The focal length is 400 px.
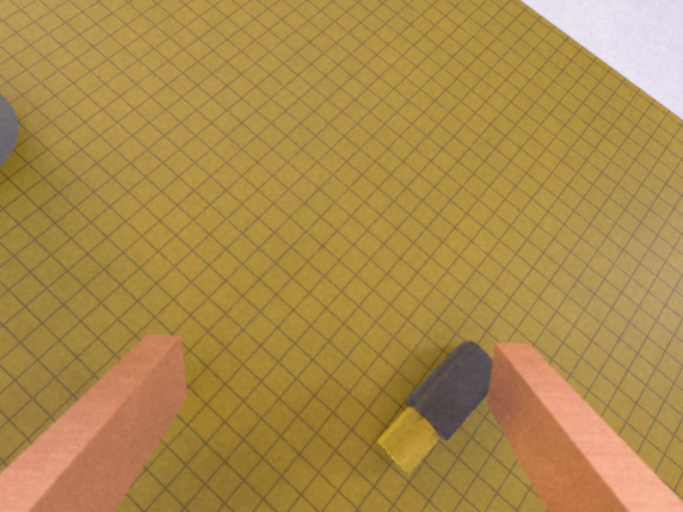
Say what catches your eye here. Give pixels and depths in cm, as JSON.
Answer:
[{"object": "plug", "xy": [440, 405], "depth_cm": 12.1}]

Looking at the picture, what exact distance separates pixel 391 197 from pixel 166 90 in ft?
0.318

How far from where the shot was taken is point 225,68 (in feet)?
0.532

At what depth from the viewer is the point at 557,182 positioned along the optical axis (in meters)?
0.165

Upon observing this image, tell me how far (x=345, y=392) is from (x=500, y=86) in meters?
0.144

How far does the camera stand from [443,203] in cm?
15.6

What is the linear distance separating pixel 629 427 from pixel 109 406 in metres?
0.162

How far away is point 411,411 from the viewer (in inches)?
4.86

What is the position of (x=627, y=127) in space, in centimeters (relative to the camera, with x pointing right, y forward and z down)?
(12.6, 17.8, -5.7)

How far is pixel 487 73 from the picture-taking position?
17.7 centimetres

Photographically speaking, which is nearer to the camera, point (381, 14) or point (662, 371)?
point (662, 371)

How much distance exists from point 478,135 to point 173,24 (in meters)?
0.134

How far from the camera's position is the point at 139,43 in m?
0.161

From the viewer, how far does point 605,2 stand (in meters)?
1.392

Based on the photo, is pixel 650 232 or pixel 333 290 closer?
pixel 333 290

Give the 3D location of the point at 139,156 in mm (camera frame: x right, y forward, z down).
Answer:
(-74, 147, -36)

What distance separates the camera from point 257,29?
170mm
